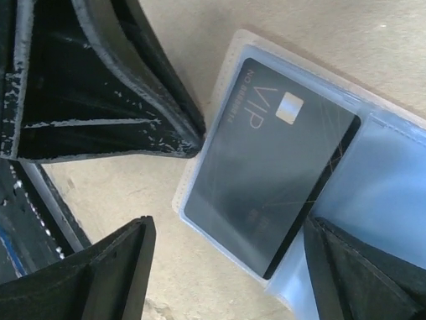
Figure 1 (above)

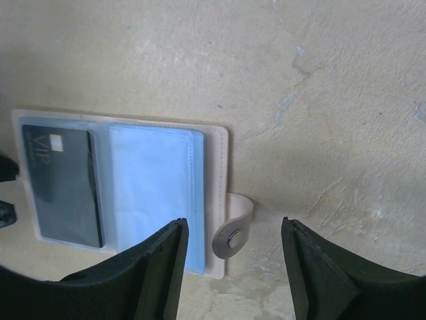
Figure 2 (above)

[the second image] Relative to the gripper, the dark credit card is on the left.
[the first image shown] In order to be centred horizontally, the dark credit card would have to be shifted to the left.
